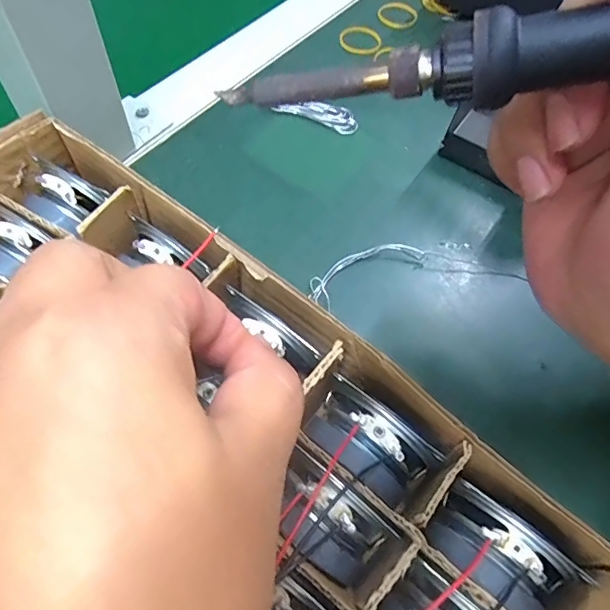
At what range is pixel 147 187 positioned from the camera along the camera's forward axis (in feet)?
0.661

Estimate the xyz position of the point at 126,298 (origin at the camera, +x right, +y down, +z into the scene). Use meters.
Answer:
(-0.039, -0.001, 0.103)

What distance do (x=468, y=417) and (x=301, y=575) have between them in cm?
15.6

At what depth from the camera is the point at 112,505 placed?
0.262ft

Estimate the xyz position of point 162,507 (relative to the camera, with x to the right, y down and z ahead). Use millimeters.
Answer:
(-25, 35, 83)

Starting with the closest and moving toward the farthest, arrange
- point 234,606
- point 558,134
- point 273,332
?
point 234,606 → point 558,134 → point 273,332

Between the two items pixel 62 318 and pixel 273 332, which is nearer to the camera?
pixel 62 318

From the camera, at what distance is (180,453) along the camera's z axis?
0.091m

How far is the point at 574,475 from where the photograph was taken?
0.771ft

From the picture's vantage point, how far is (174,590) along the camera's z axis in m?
0.078

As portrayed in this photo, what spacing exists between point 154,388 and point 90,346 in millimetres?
14

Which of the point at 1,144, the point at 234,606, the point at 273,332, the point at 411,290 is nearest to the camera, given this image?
the point at 234,606

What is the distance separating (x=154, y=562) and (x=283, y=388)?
0.064 metres

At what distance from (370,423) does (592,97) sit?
0.115m

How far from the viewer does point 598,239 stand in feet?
0.423

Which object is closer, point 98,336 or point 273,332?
point 98,336

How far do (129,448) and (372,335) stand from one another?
0.205m

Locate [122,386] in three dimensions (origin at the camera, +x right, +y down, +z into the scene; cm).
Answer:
(-3.4, 1.5, 8.9)

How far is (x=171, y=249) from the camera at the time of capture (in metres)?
0.192

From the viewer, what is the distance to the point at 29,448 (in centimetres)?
8.3

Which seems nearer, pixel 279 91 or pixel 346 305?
pixel 279 91

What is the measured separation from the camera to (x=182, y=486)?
88 millimetres

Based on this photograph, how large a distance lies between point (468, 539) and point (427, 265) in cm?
15.0
